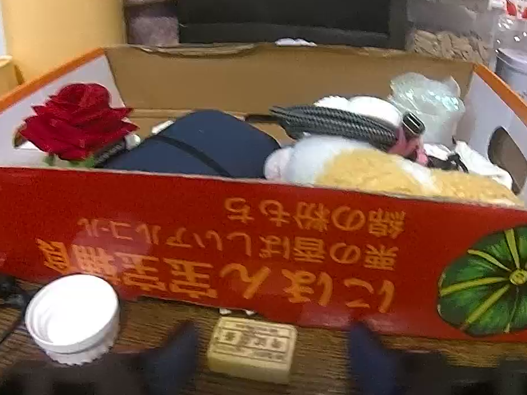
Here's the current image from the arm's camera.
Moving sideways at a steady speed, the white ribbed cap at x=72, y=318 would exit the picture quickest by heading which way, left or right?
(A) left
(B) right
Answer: A
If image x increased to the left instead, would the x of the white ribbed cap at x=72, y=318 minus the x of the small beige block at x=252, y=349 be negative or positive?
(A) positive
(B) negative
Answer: A
